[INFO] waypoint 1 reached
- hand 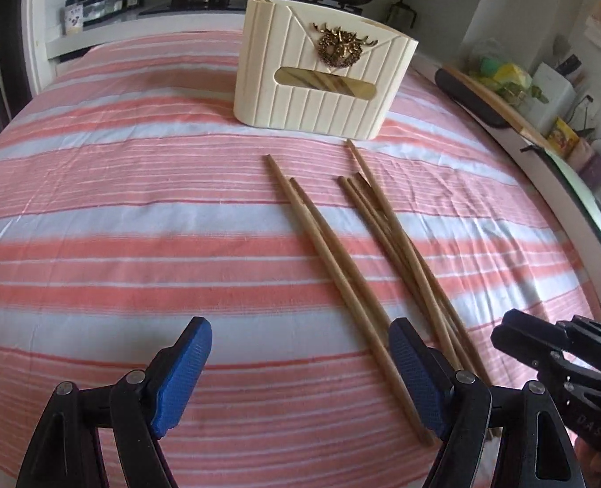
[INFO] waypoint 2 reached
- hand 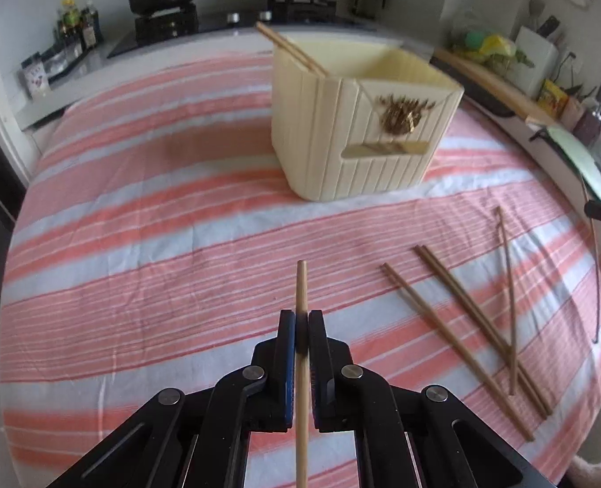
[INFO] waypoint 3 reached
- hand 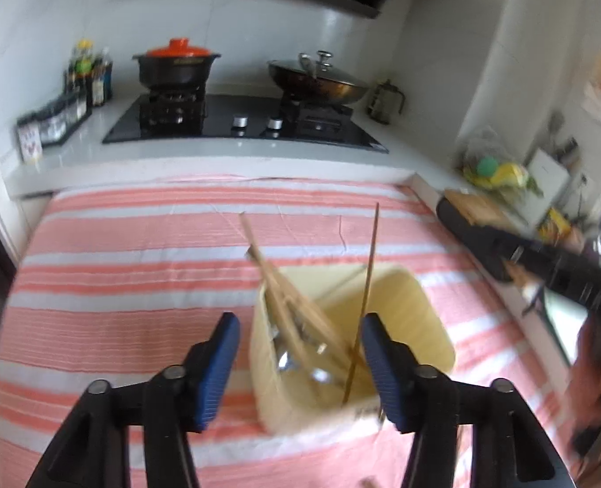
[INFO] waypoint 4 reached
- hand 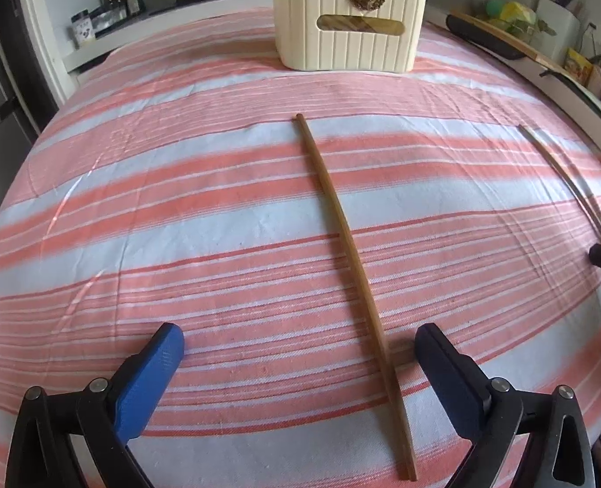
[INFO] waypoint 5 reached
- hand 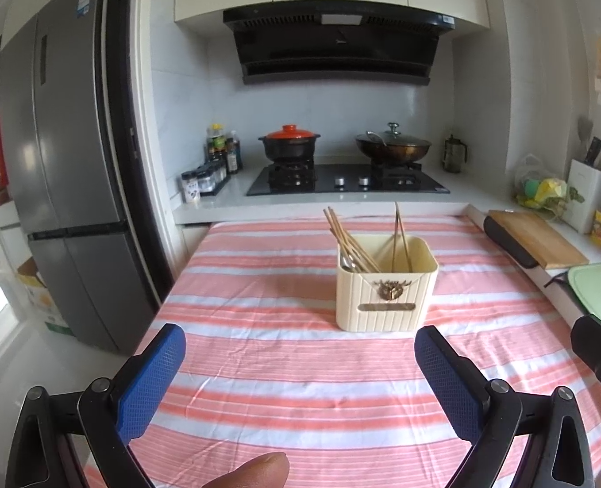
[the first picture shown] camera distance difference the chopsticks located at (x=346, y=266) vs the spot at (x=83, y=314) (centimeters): 6
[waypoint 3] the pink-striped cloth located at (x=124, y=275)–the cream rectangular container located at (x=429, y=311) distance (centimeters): 37
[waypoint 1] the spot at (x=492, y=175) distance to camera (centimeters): 32
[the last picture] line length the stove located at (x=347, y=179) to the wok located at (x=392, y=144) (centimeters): 23
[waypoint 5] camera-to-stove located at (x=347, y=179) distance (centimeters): 104
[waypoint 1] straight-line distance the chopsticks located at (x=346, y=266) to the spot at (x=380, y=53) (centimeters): 19
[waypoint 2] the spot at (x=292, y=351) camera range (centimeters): 8
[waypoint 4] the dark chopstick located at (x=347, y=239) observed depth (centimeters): 13
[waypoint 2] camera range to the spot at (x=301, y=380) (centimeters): 11
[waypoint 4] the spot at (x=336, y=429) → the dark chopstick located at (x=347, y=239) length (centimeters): 9
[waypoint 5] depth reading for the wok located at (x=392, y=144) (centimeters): 90
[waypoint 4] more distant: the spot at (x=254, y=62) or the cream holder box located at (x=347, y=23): spot at (x=254, y=62)
